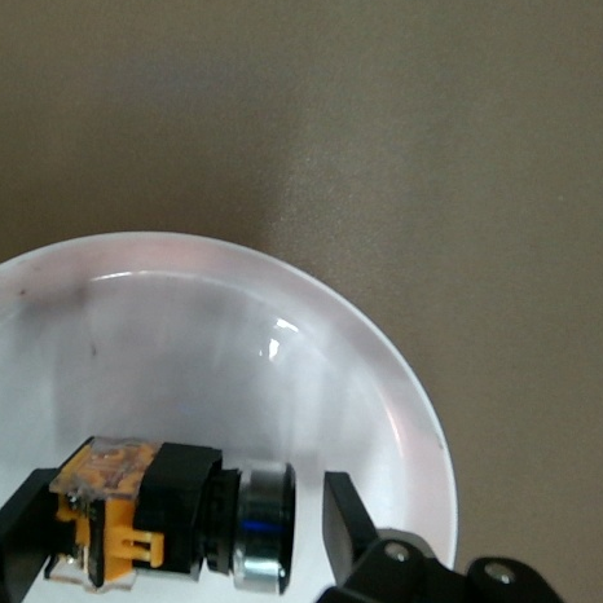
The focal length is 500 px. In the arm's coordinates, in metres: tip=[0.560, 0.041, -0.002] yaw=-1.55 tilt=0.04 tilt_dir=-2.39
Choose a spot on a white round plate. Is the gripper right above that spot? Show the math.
White round plate: pixel (170, 337)
Spot straight below the gripper: (196, 488)
Offset right in the picture ≈ -0.007 m
Offset up in the picture ≈ 0.050 m
Picture right, in the arm's axes = (cos(yaw), sin(yaw)) = (cos(-1.55), sin(-1.55)) = (0.021, -1.000)
Picture up, in the arm's axes = (-sin(yaw), cos(yaw)) = (1.000, 0.021)
Move = offset right × picture right + offset up × picture up = -0.007 × (0.021, -1.000) + 0.050 × (1.000, 0.021) = (0.050, 0.008) m
New position = tip + move = (0.560, 0.041) + (0.050, 0.008) = (0.610, 0.049) m
Distance to move = √(0.050² + 0.008²) = 0.051 m
Lined up (within 0.02 m)? 0.051 ≥ 0.02, so no
